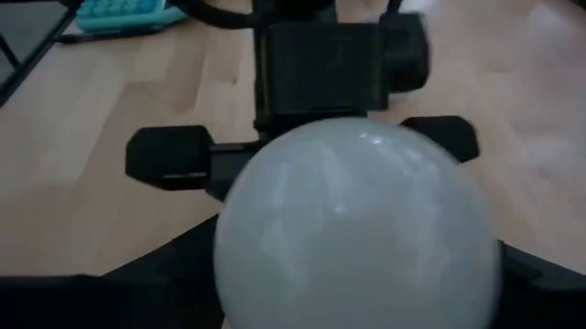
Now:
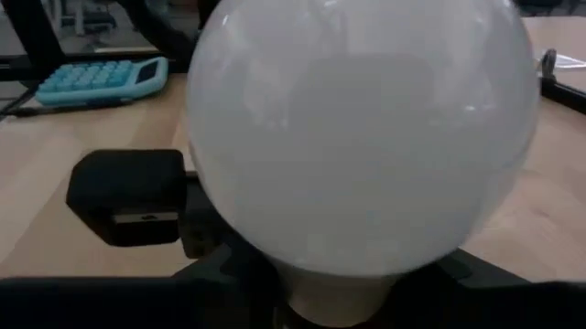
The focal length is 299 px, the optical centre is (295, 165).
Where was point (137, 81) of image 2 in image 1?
[165, 7]
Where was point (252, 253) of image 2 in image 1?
on the gripper
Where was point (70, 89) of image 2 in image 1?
[105, 14]
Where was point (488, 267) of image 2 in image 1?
on the gripper
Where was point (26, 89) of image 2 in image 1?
[65, 10]
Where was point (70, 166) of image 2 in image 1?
[114, 98]
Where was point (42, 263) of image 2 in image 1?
[103, 185]
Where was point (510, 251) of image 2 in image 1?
[499, 210]
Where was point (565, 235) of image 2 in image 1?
[561, 199]
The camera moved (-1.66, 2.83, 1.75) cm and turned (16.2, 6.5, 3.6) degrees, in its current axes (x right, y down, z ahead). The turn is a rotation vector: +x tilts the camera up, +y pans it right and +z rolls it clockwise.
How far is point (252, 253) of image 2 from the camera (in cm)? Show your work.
Match in image 1: it moves with the camera, so can't triangulate
Depth by eye ~ 7.1 cm
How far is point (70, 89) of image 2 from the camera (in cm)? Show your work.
Match in image 1: (105, 14)
Lens distortion: small
Corrected for the turn = (105, 14) rotated by (-16.2, -6.5, -3.6) degrees = (68, 114)
Disparity in y = 114 - 89 = 25 px
Pixels from centre = 114 - 165 = -51 px
Depth = (focal length * move down - pixels from centre * move ahead) / disparity = (299 * 2.83 - (-51) * 1.75) / 25 = (846.17 - (-89.25)) / 25 = 935.42 / 25 = 37.4 cm
